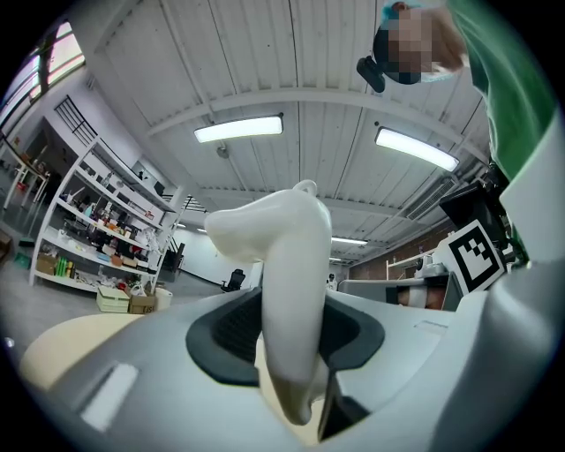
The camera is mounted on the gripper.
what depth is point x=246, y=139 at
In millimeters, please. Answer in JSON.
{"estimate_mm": 1768}
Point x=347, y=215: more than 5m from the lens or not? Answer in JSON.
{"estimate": false}
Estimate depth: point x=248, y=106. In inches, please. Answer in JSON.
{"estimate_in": 51.0}
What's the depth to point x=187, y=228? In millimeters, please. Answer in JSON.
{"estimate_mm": 5366}
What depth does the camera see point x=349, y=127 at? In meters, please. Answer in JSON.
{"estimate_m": 1.301}
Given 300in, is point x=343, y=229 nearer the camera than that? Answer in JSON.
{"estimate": true}
